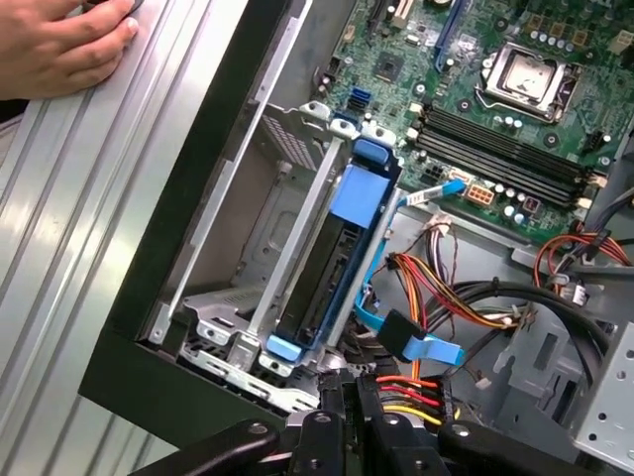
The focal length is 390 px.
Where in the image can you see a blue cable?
[421, 347]

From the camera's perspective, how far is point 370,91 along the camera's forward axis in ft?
1.116

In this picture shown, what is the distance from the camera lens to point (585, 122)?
1.050ft

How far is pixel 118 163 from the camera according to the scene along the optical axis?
0.381 metres

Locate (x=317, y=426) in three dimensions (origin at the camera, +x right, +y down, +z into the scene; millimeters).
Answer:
(0, 51, 109)

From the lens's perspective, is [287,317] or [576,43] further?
[576,43]

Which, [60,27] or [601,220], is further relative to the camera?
[60,27]

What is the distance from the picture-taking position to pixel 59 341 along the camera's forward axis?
377 mm

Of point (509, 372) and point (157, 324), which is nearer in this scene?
point (157, 324)

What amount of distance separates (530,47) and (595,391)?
0.919 feet

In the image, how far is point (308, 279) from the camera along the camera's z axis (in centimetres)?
20.0

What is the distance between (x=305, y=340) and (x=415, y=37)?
280 millimetres

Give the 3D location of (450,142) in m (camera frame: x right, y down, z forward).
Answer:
(0.111, -0.083, 0.325)

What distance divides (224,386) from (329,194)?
4.25 inches

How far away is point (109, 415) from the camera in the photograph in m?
0.370

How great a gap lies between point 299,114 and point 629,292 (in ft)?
0.729

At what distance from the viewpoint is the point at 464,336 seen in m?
0.331

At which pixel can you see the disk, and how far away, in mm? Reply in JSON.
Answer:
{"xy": [359, 194], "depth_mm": 194}

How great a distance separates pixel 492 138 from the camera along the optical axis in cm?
32.1
